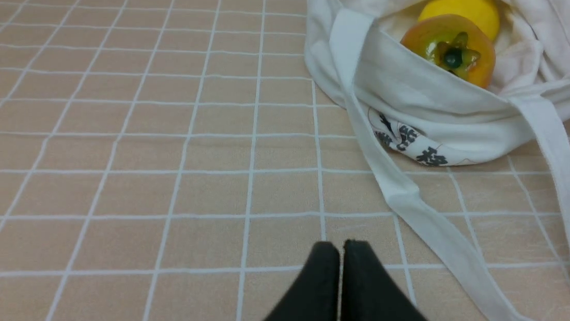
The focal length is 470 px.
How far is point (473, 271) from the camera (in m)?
0.273
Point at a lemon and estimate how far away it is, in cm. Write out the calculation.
Pixel: (467, 1)
Opposite edges: (430, 0), (500, 18)
Size in pixels = √((500 - 430)² + (18 - 0)²) = 72 px
Real size ≈ 6.3 cm
Depth = focal length · real size / size in pixels = 470 · 6.3 / 72 = 41.1 cm
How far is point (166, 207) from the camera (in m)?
0.299
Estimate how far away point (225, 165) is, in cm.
33.0
